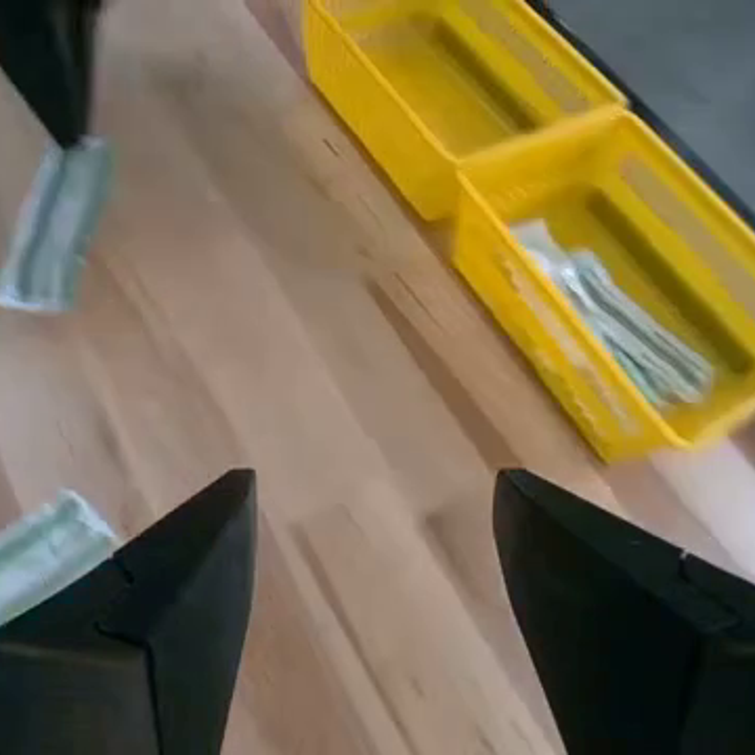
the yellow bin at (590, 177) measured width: 0.15 m
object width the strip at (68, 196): 0.04 m
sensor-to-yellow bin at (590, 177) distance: 0.35 m
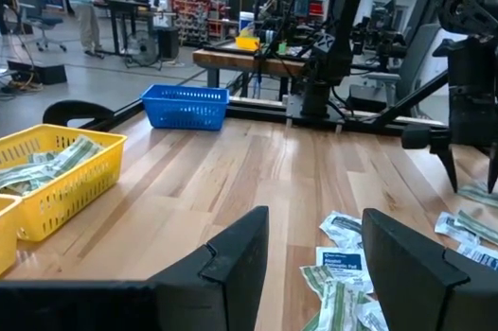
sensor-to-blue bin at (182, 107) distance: 0.56 m
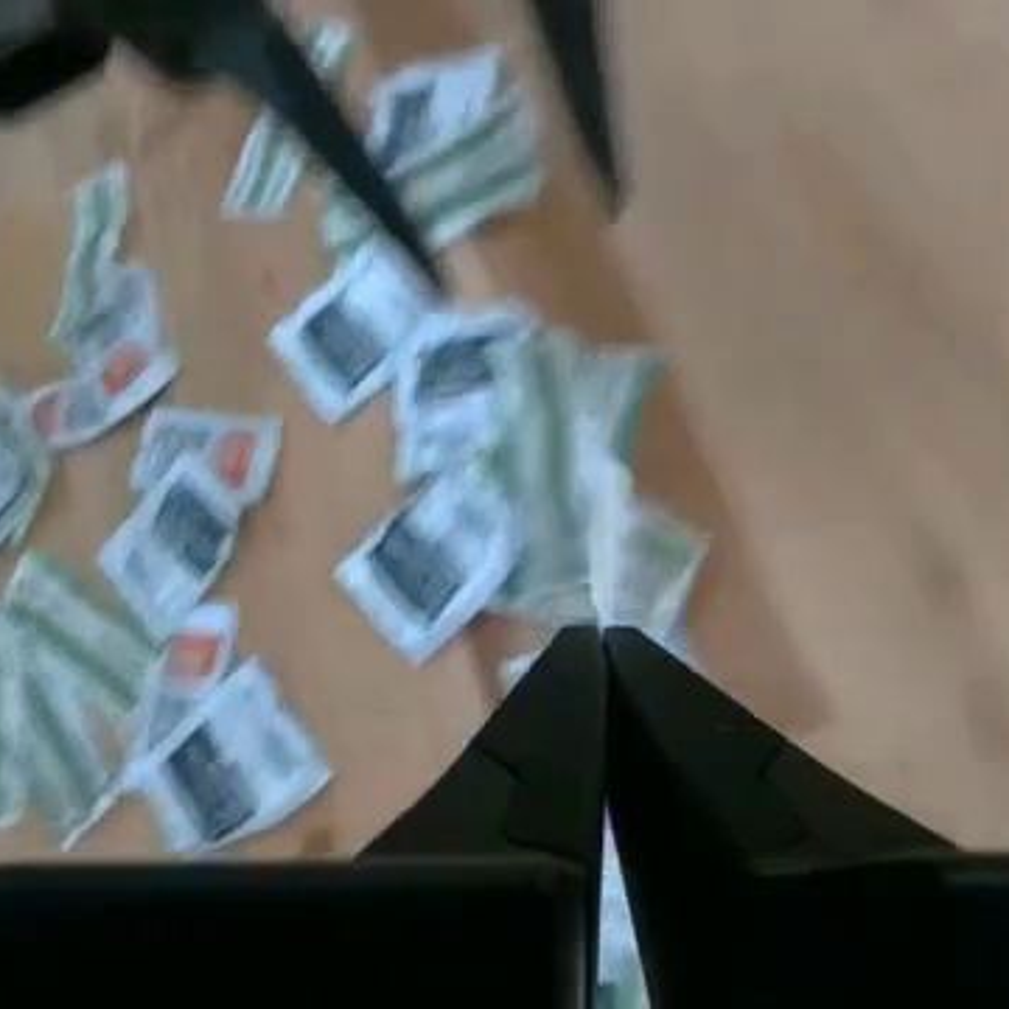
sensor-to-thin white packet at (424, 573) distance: 0.28 m
